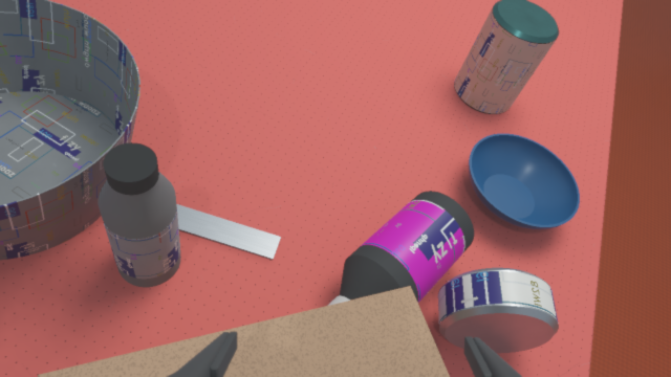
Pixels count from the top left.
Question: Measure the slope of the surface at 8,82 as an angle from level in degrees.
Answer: 76

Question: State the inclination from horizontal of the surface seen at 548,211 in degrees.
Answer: 41

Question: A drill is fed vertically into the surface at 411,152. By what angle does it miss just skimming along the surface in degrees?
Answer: 90

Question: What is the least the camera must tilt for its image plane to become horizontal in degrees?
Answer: 38

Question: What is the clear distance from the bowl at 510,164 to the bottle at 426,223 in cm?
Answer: 5.1

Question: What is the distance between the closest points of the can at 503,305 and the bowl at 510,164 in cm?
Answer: 7.9

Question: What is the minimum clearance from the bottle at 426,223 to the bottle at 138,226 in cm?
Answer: 11.7

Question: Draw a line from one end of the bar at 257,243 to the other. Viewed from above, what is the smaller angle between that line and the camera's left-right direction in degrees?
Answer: 13

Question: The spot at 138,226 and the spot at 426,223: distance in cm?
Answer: 21.0

